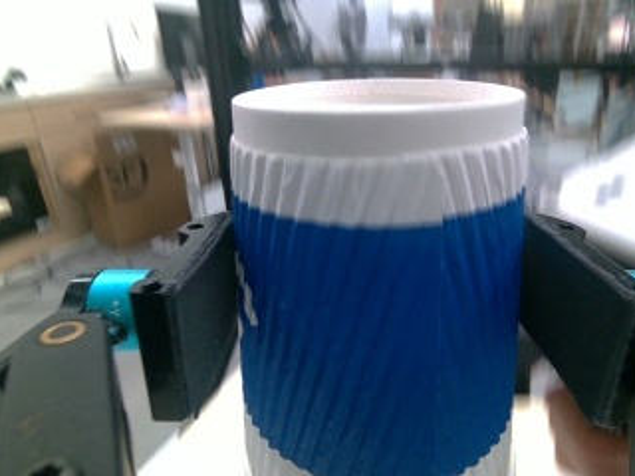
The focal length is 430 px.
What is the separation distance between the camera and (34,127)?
228.7cm

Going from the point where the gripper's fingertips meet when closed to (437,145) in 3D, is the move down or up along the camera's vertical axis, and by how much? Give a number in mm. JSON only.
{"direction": "up", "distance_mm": 22}

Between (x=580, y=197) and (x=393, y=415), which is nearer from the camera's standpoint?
(x=393, y=415)

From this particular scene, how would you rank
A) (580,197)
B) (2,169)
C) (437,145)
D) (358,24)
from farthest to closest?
(2,169) > (358,24) > (580,197) > (437,145)

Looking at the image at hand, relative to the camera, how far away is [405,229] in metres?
0.071

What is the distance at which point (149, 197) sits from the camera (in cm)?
246.6

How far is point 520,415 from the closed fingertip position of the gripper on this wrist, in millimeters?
488

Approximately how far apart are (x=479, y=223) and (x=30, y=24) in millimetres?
3153

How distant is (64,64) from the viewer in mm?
2669

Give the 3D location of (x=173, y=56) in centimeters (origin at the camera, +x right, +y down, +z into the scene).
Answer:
(-89.9, -114.3, 274.2)

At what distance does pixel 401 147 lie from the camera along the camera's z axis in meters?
0.068

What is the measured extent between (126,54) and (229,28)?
231.6 centimetres

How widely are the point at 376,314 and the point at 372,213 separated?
1.8 centimetres

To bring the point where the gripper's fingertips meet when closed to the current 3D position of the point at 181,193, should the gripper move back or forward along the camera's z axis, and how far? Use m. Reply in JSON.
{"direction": "forward", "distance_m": 2.486}

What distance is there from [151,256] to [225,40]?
1.622 meters

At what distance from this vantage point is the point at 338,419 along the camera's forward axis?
0.269ft

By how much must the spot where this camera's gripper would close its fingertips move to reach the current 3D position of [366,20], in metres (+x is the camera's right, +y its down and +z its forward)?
(0.083, -0.442, 0.741)

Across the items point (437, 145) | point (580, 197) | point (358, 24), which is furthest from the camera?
point (358, 24)

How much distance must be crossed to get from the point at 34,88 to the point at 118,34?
2.465ft

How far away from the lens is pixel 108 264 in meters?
2.314

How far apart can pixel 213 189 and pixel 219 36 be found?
4.144 feet

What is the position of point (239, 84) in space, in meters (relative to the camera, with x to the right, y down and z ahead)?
(-0.187, -0.372, 1.049)

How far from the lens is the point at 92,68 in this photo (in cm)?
280.3

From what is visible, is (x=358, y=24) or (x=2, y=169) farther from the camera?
(x=2, y=169)

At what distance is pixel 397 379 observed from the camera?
78mm

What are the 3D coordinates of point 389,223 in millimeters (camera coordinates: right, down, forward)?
(12, -2, 71)

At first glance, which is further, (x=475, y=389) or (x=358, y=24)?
(x=358, y=24)
